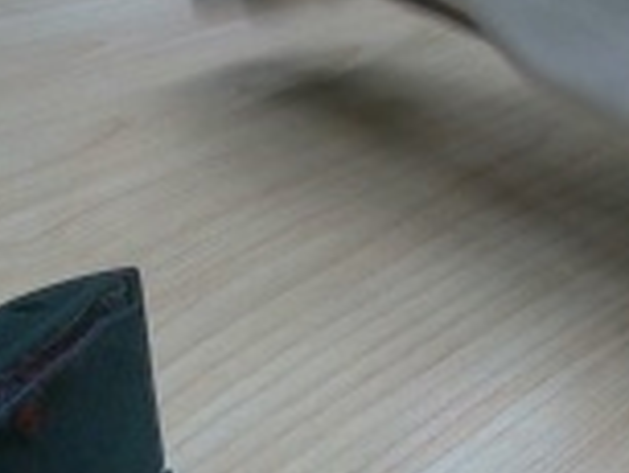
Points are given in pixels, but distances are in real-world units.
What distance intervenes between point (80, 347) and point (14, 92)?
255 mm

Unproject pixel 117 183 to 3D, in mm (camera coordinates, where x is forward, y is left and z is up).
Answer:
(266, 52, 15)

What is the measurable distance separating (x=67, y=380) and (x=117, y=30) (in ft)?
0.985

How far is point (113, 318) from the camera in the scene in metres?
0.087

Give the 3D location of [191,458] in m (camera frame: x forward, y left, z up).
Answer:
(0.176, 0.022, -0.042)

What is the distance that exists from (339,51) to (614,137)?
0.113 m

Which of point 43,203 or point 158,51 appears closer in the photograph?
point 43,203

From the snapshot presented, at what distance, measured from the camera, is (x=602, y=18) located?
0.180 m

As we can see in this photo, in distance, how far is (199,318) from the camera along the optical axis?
0.213 meters

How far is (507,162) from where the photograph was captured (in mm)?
267

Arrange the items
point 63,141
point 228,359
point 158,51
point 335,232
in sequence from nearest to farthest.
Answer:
point 228,359 → point 335,232 → point 63,141 → point 158,51

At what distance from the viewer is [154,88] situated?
31.9 centimetres

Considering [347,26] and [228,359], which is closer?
[228,359]

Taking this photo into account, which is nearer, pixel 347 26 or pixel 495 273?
pixel 495 273

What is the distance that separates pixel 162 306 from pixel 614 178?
0.436 ft

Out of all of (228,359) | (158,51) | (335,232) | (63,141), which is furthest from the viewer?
(158,51)

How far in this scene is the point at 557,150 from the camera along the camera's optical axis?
271mm

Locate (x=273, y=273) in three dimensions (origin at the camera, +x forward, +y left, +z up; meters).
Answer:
(0.225, 0.009, -0.009)

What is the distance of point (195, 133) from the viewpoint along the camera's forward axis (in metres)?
0.290

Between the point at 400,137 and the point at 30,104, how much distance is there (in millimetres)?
119

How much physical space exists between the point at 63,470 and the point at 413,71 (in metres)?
0.262

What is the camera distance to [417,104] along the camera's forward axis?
0.301 metres

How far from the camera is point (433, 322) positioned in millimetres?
206
